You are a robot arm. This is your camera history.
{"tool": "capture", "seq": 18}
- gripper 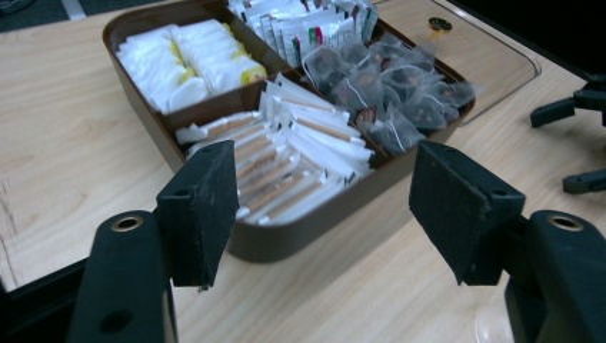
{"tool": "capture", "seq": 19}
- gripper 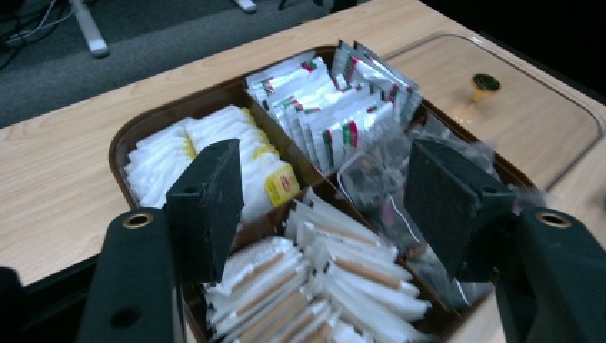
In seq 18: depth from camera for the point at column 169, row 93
I'd say 26.2 cm.
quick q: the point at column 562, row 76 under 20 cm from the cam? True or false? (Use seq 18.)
false
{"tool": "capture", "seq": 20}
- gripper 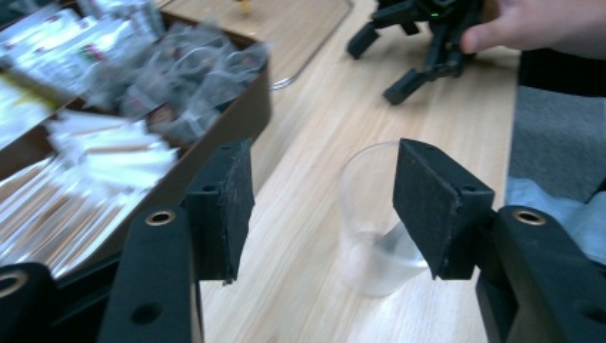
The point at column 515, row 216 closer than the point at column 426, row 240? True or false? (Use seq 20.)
true
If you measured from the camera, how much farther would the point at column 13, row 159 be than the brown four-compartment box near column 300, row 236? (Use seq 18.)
Around 4.0 cm deeper.
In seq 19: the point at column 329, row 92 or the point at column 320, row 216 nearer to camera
It's the point at column 320, row 216.
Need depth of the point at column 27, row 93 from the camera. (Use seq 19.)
Around 120.4 cm.
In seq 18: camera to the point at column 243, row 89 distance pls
Estimated at 25.6 cm.
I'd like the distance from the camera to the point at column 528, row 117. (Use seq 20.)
It's about 120.6 cm away.
